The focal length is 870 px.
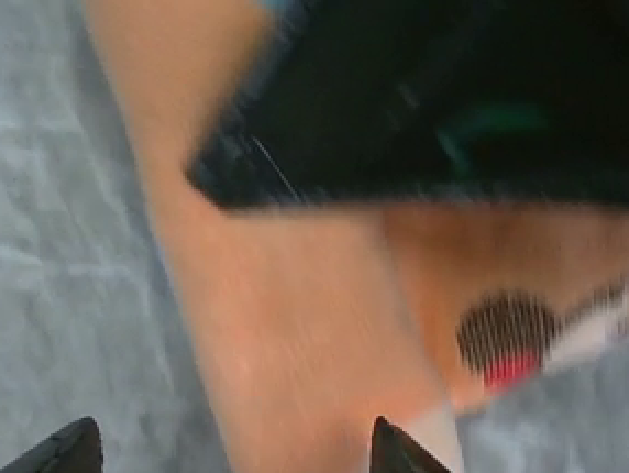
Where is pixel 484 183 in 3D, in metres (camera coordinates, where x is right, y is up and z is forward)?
(0.027, 0.008, 0.143)

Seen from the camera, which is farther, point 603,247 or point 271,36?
point 603,247

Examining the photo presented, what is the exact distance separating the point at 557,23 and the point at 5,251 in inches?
5.01

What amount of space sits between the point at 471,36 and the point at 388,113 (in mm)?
18

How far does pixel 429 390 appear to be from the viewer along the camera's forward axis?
17.1 cm

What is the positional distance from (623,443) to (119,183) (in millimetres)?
146

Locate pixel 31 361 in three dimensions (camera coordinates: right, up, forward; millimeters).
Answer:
(-66, -29, 195)

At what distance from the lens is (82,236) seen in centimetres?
19.7

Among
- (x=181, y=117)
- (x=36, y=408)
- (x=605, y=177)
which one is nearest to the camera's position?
(x=605, y=177)

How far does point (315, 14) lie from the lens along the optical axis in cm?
14.0

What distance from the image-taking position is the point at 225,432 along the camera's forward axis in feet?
0.557

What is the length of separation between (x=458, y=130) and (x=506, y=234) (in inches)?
2.59

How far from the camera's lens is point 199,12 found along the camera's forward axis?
6.12 inches

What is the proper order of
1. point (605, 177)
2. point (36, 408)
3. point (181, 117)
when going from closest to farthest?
1. point (605, 177)
2. point (181, 117)
3. point (36, 408)

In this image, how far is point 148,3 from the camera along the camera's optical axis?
0.156 metres

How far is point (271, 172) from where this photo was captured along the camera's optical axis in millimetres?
157

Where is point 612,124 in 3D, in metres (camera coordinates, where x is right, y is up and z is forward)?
(0.043, 0.016, 0.132)

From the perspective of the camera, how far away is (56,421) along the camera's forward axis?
0.197 m

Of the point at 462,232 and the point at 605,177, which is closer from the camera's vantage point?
the point at 605,177

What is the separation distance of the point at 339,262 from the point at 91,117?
70 mm

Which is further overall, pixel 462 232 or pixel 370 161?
pixel 462 232

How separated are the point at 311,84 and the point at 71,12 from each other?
0.076 meters

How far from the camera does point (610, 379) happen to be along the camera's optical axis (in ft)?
0.741
